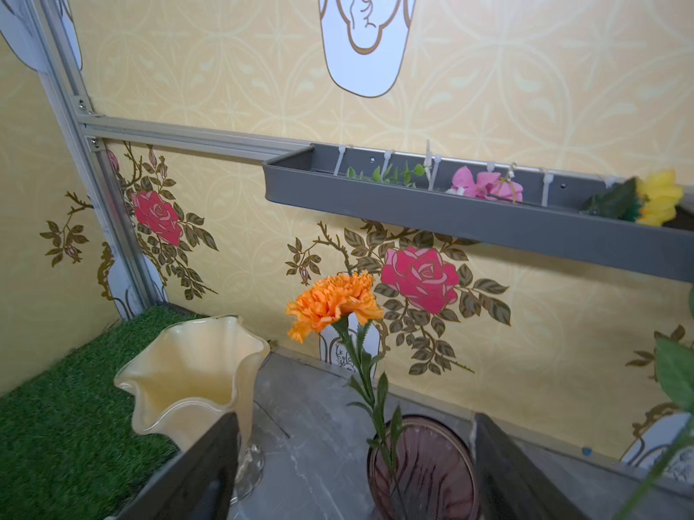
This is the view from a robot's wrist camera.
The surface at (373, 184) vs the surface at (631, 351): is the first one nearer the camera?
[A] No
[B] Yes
B
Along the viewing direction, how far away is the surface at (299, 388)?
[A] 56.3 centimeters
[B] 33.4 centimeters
A
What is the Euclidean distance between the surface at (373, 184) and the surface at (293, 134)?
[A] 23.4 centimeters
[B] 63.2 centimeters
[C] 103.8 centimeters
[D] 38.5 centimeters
A
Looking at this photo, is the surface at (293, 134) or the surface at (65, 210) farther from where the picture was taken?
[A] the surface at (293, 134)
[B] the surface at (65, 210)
B
